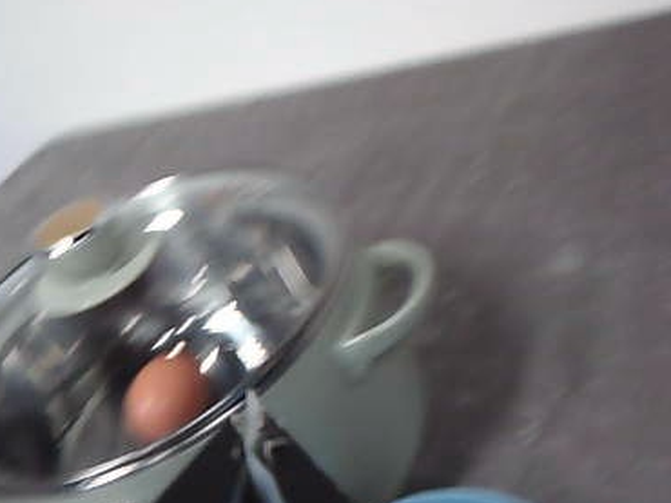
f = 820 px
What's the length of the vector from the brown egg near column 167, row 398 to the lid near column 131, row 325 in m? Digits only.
0.087
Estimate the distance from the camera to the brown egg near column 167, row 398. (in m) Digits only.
0.431
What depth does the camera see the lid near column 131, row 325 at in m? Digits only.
0.502
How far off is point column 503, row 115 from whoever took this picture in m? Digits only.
0.705
